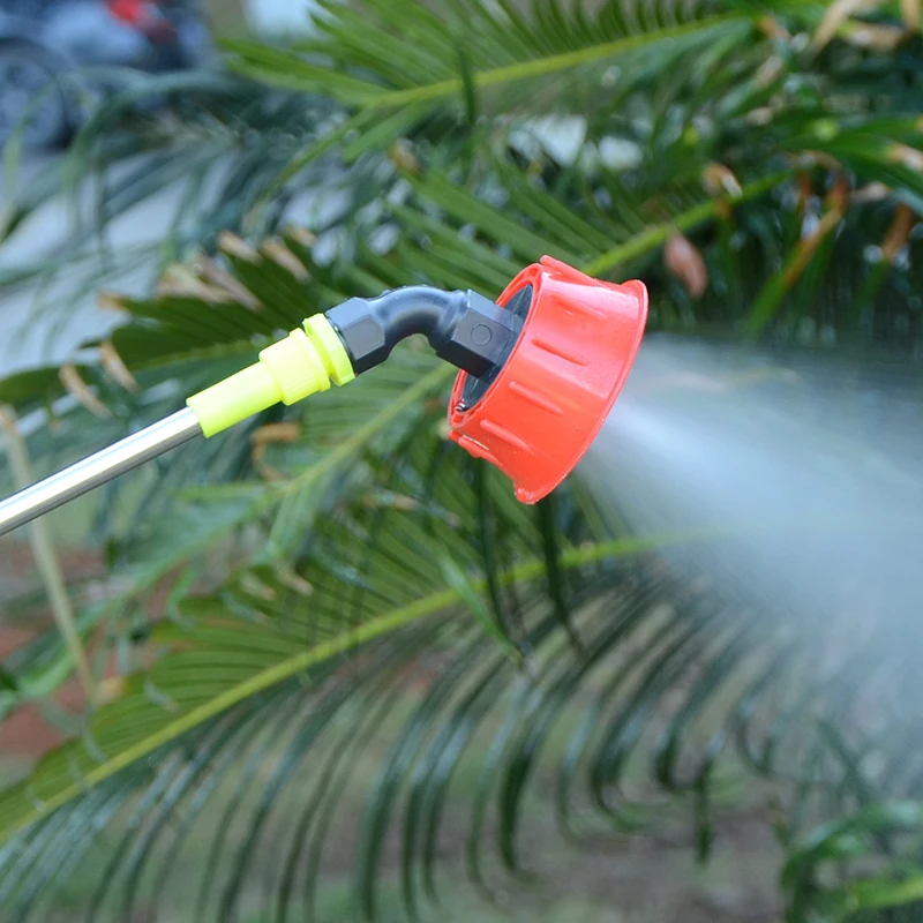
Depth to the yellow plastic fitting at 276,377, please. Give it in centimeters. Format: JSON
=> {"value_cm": 35.7}
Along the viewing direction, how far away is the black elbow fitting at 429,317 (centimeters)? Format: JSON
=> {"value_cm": 37.0}
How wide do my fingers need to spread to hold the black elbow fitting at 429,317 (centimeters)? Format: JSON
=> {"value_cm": 1.6}
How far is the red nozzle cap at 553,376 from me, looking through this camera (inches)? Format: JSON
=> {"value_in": 14.6}
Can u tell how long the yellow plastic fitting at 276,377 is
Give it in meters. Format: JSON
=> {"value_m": 0.038}
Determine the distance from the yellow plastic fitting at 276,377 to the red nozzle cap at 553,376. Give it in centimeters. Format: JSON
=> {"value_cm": 6.7}
